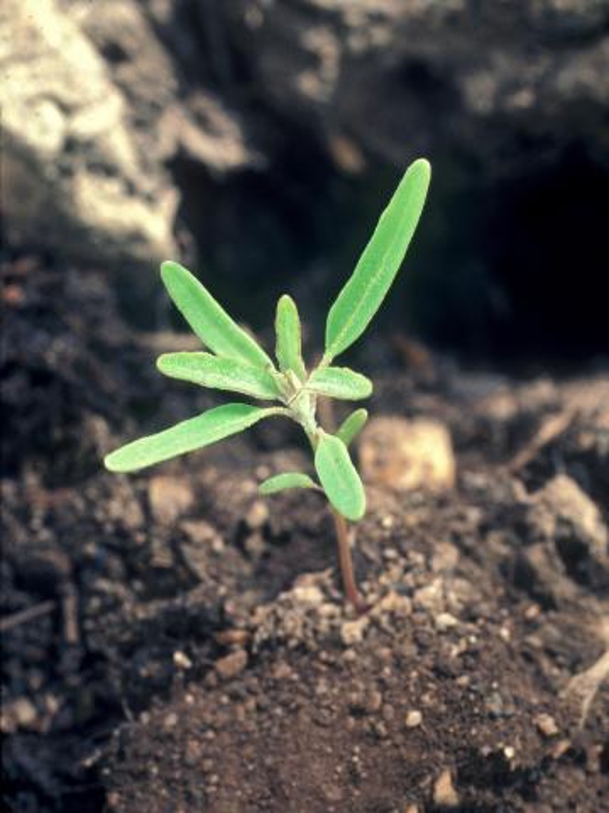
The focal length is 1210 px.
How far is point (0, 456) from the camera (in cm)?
20.2
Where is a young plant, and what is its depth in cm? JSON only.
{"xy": [288, 370], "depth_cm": 15.4}
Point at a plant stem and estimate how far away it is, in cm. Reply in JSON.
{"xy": [347, 563], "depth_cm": 16.6}
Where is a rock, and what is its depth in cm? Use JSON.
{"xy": [408, 454], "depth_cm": 19.7}
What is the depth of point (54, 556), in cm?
19.1
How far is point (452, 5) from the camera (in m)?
0.205
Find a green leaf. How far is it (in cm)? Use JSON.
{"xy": [378, 261], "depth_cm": 15.5}
